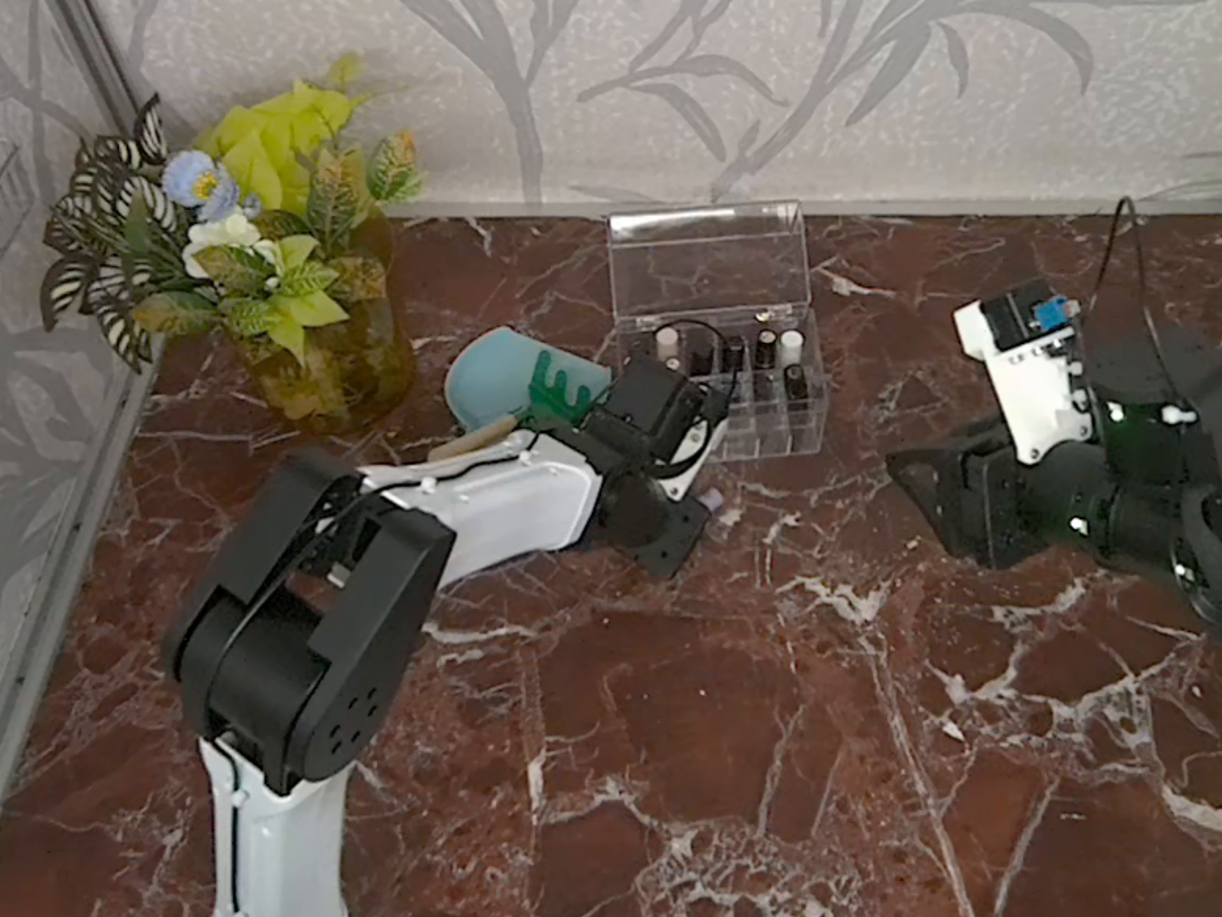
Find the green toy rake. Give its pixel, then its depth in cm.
(549, 395), 106.9 cm
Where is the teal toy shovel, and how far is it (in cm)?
(493, 373), 109.0 cm
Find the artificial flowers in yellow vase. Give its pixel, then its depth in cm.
(265, 230), 89.8 cm
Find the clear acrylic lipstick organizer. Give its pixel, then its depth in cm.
(737, 273), 118.3 cm
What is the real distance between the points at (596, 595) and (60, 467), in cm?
52.5
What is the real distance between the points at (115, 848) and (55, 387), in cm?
43.1
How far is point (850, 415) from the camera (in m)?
1.071
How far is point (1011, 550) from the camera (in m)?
0.618
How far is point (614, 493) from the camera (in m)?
0.729
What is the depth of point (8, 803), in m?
0.851
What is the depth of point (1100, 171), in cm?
124.7
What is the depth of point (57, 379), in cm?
106.6
